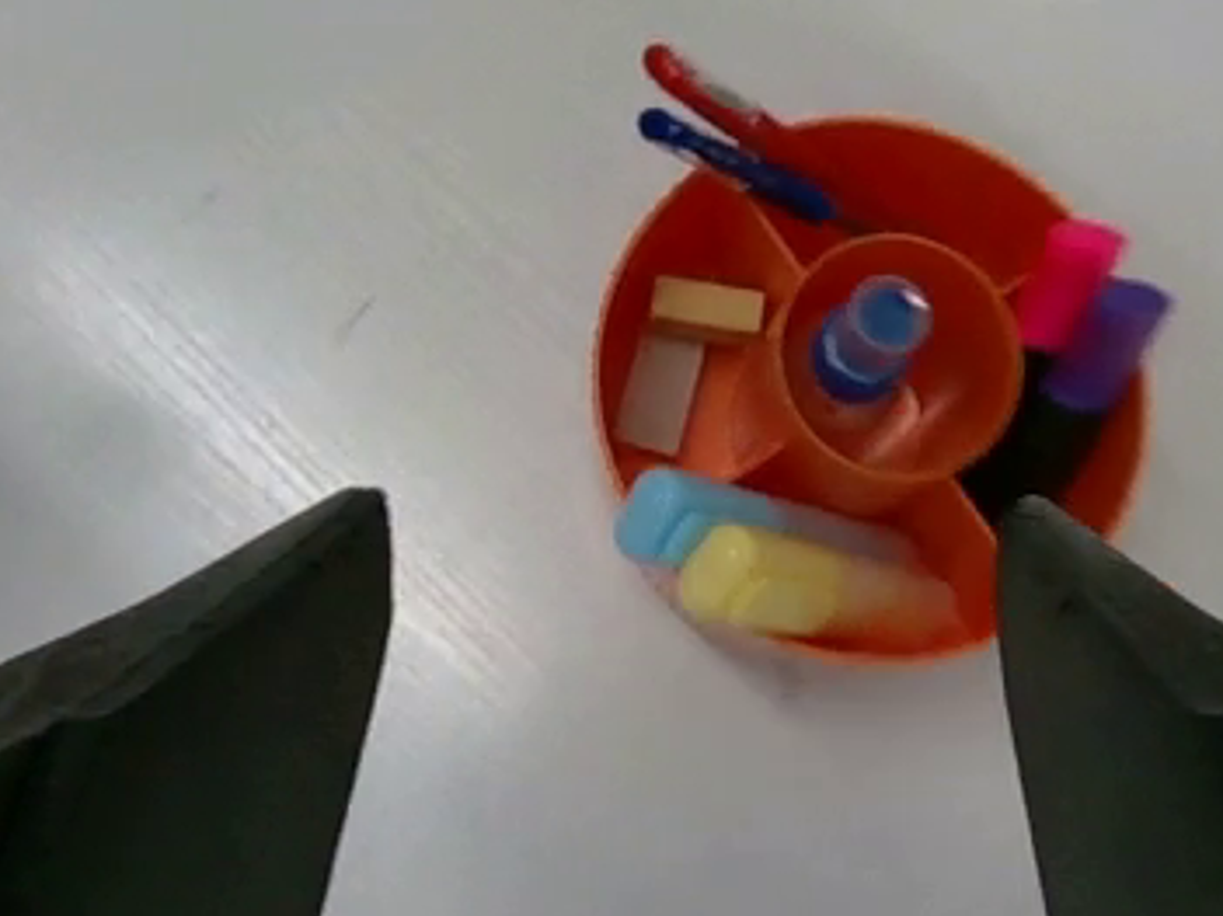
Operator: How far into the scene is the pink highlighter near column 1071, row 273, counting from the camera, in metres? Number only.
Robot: 0.36
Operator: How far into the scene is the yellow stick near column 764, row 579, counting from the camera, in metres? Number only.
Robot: 0.32
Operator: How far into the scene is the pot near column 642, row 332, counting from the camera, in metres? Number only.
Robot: 0.40
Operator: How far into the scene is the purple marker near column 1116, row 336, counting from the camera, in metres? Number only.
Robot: 0.36
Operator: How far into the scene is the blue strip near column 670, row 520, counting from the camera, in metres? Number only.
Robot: 0.32
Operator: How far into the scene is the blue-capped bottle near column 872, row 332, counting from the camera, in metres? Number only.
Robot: 0.30
